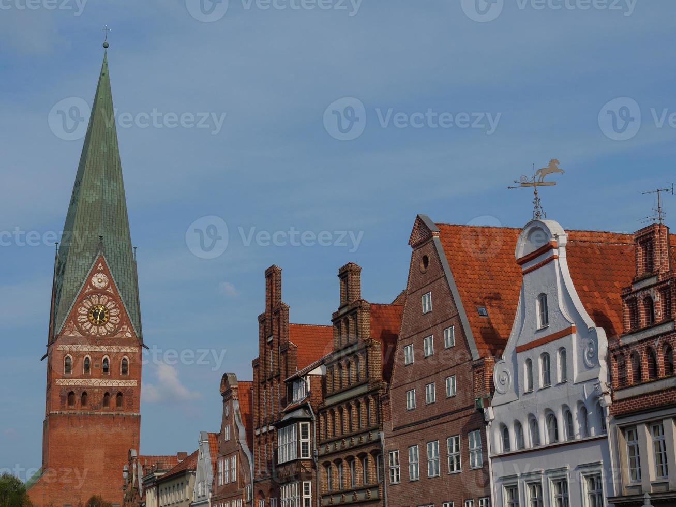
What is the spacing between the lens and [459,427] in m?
49.3

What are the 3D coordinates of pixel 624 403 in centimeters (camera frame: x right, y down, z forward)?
(988, 517, 3828)

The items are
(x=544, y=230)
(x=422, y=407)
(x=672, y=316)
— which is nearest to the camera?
(x=672, y=316)

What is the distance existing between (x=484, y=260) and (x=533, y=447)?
38.9 feet

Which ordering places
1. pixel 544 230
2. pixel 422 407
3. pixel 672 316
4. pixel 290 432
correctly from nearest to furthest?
pixel 672 316, pixel 544 230, pixel 422 407, pixel 290 432

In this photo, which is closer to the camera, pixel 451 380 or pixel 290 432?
pixel 451 380

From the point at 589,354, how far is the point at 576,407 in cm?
214

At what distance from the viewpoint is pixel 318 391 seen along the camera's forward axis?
65.5 metres

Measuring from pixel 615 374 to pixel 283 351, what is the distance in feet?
113

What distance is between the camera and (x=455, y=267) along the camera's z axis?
52.2 metres

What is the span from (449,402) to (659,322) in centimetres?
1462

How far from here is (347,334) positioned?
202ft

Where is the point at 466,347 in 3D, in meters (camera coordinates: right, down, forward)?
(5.66, 4.13, 48.75)

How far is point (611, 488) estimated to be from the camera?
38.9 metres

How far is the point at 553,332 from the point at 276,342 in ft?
105

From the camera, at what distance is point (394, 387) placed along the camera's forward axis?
5588 centimetres

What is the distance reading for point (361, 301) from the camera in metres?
60.2

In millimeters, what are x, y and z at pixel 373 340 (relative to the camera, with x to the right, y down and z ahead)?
(1880, 4564, 58406)

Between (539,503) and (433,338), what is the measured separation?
11073 millimetres

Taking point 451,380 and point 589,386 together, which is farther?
point 451,380

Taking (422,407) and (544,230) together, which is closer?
(544,230)

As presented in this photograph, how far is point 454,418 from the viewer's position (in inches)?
1955

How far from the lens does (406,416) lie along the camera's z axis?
54.2 metres
